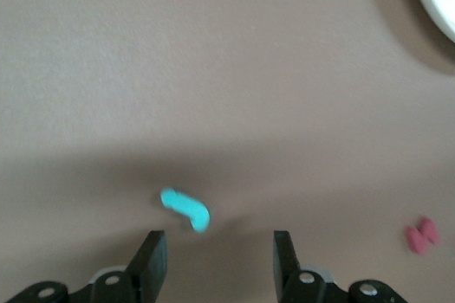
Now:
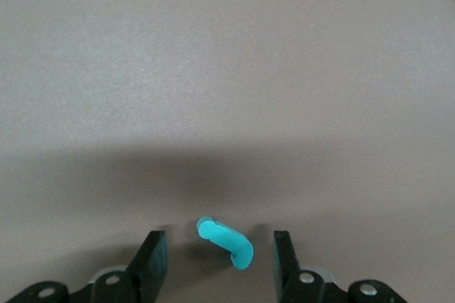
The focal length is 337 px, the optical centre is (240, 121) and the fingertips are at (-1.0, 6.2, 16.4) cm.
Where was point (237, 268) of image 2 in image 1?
[197, 231]
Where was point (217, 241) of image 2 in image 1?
[177, 207]
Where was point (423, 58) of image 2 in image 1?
[347, 53]
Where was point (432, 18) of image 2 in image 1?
[353, 19]
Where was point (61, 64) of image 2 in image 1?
[38, 64]
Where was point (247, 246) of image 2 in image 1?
[203, 210]
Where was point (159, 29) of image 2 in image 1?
[122, 32]
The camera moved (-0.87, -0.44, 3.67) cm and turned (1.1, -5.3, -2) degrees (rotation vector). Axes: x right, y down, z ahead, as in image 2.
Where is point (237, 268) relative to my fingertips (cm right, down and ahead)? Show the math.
Same point in image 1: (197, 231)
Lens distortion: small
Corrected for the turn = (197, 231) rotated by (-1.1, 5.3, 2) degrees = (224, 236)
Disparity in y = 236 - 268 = -32 px
Pixels from centre = 236 - 121 = 115 px
Depth = (focal length * move down - pixels from centre * move ahead) / disparity = (337 * (-0.44) - 115 * 3.67) / (-32) = (-148.28 - 422.05) / (-32) = -570.33 / (-32) = 17.8 cm
Right of the camera = (x - centre x) * depth / focal length = (237 - 240) * 17.8 / 337 = -0.2 cm
Down from the camera = (y - centre y) * depth / focal length = (268 - 121) * 17.8 / 337 = 7.8 cm
Offset = (right, down, depth) - fingertips = (-0.2, 7.8, 17.8) - (-1.0, 6.2, 16.4) = (0.8, 1.6, 1.4) cm
Is that point where the fingertips would close? maybe
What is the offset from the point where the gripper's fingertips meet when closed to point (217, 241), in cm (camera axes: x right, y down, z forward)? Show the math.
Same point in image 1: (177, 207)
Lens distortion: small
Corrected for the turn = (177, 207) rotated by (-1.1, 5.3, 2) degrees = (206, 211)
Disparity in y = 211 - 241 = -30 px
Pixels from centre = 211 - 121 = 90 px
Depth = (focal length * move down - pixels from centre * move ahead) / disparity = (337 * (-0.44) - 90 * 3.67) / (-30) = (-148.28 - 330.3) / (-30) = -478.58 / (-30) = 16.0 cm
Right of the camera = (x - centre x) * depth / focal length = (217 - 240) * 16.0 / 337 = -1.1 cm
Down from the camera = (y - centre y) * depth / focal length = (241 - 121) * 16.0 / 337 = 5.7 cm
Offset = (right, down, depth) - fingertips = (-1.1, 5.7, 16.0) - (-1.0, 6.2, 16.4) = (-0.1, -0.5, -0.4) cm
Is that point where the fingertips would close? yes
